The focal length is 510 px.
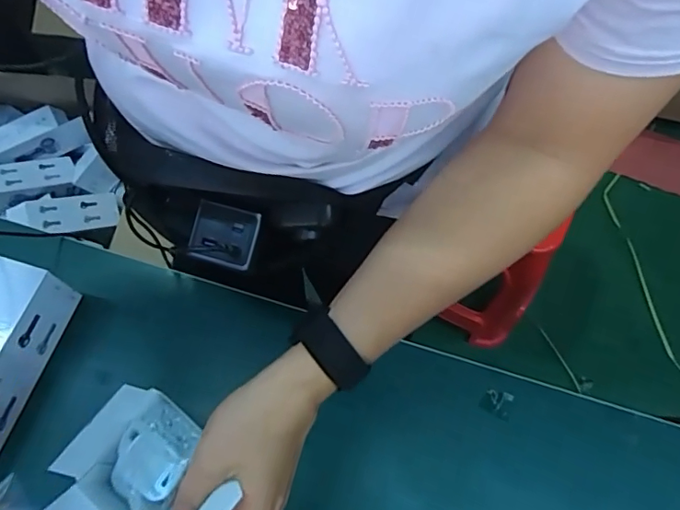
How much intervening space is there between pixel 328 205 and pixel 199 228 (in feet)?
0.333

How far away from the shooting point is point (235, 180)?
342mm

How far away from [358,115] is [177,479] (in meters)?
0.256

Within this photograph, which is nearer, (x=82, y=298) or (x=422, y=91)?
(x=422, y=91)

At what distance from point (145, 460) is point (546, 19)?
323 mm

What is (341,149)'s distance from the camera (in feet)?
0.791

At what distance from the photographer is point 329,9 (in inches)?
6.54

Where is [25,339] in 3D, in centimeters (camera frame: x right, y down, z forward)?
(-28.7, 7.5, 46.6)

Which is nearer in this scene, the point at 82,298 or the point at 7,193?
the point at 82,298

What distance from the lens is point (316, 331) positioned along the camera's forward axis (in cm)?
33.8

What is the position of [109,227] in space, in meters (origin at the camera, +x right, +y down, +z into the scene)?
(-0.450, -0.056, 0.991)

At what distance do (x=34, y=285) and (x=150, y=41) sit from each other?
1.168 feet

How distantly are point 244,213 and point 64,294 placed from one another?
24.2cm

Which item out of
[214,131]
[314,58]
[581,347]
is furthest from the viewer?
[581,347]

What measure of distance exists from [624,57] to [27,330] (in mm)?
500

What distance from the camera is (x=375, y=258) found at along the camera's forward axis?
1.155ft

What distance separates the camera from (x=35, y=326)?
475 millimetres

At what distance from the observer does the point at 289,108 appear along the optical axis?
0.206 m

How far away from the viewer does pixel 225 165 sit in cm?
34.0

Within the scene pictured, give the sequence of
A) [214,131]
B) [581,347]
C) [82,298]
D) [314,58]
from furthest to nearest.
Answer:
[581,347]
[82,298]
[214,131]
[314,58]

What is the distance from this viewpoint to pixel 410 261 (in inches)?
13.03

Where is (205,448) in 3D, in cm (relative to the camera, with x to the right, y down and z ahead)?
(-8.2, 11.6, 31.7)

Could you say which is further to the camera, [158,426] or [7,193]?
[7,193]
